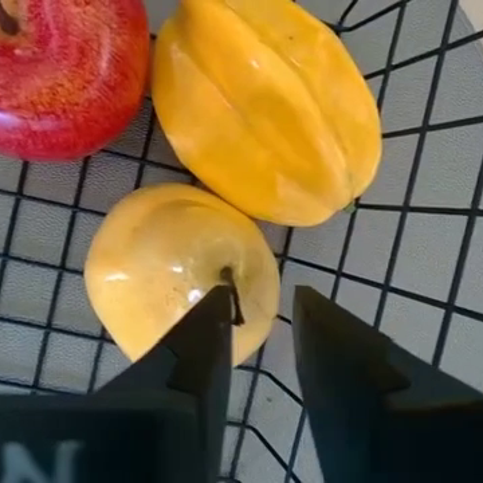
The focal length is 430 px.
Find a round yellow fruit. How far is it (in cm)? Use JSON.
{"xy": [156, 274], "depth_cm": 12.9}
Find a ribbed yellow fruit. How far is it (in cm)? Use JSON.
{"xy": [271, 114], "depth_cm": 14.3}
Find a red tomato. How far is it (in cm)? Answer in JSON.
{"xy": [23, 67], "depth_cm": 12.6}
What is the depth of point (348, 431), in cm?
7.2
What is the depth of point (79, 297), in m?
0.20
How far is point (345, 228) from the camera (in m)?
0.21
